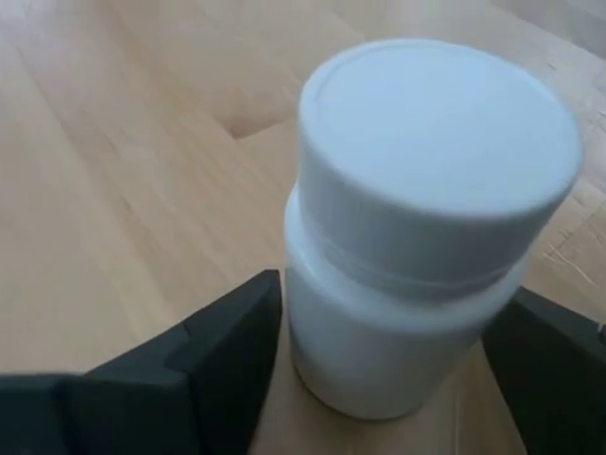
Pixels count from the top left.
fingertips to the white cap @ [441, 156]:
63mm
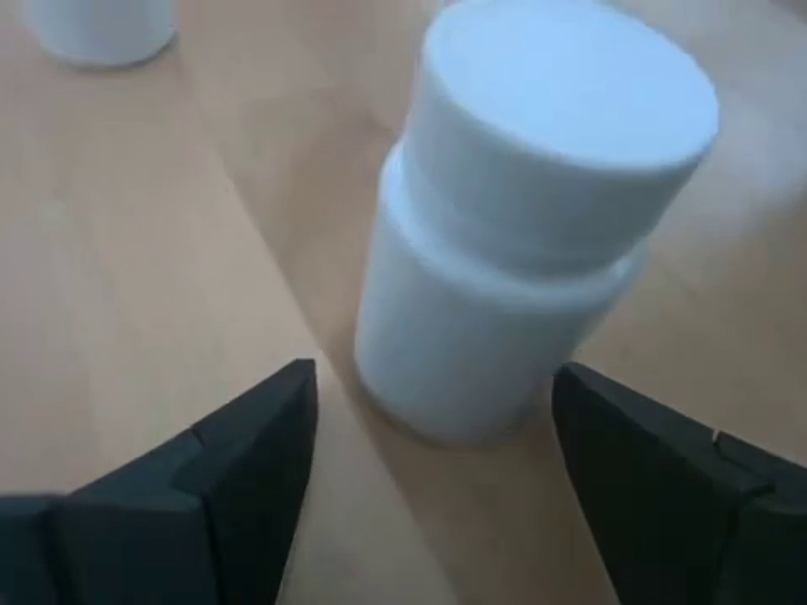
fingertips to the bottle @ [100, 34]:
142mm
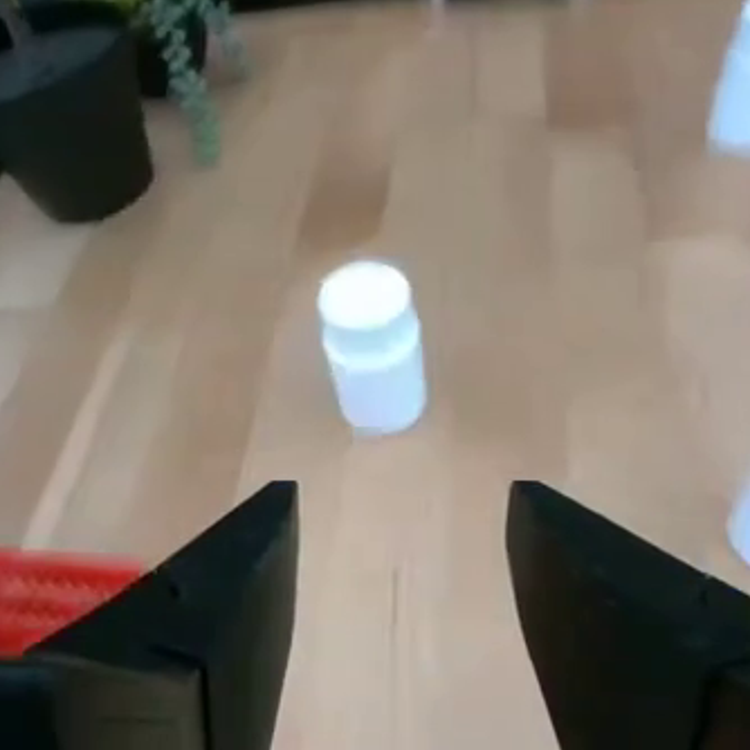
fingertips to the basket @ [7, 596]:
195mm
